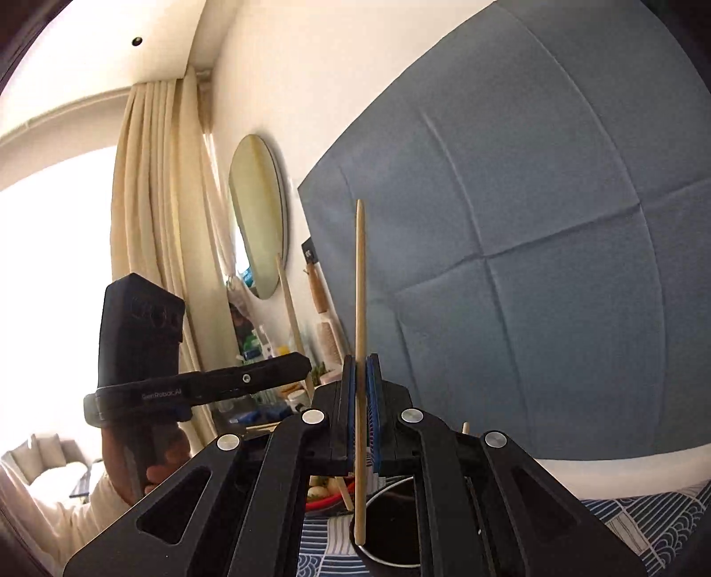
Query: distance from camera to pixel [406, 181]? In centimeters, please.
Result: That's 37.4 cm.
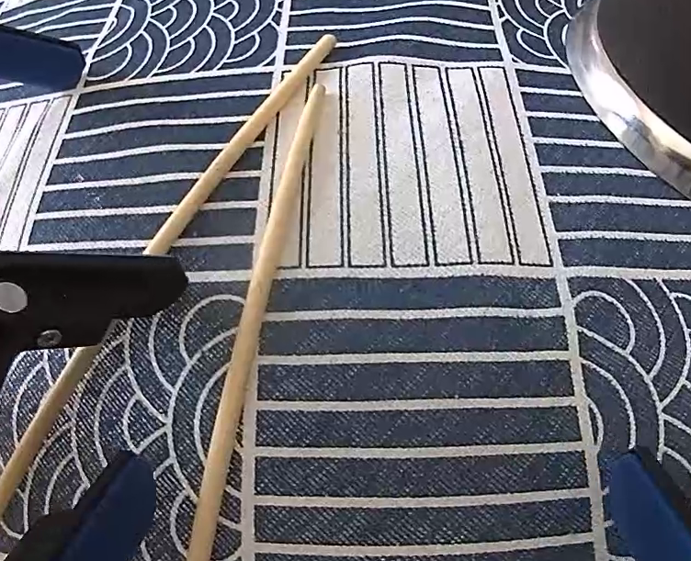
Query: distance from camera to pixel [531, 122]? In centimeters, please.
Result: That's 15.6 cm.
